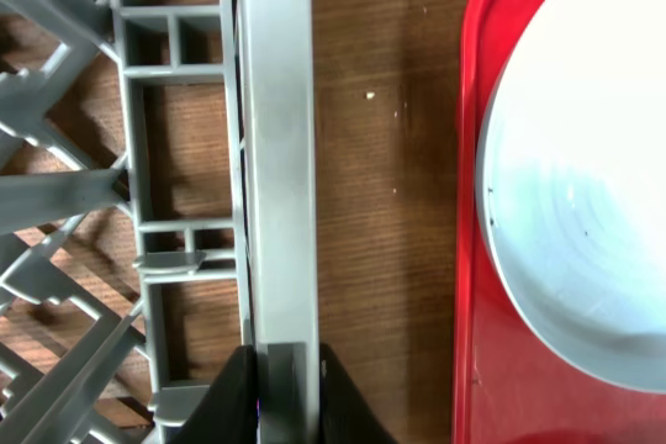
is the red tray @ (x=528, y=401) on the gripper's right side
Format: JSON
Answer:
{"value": true}
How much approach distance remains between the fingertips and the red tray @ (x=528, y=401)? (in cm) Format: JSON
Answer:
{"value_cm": 6.0}
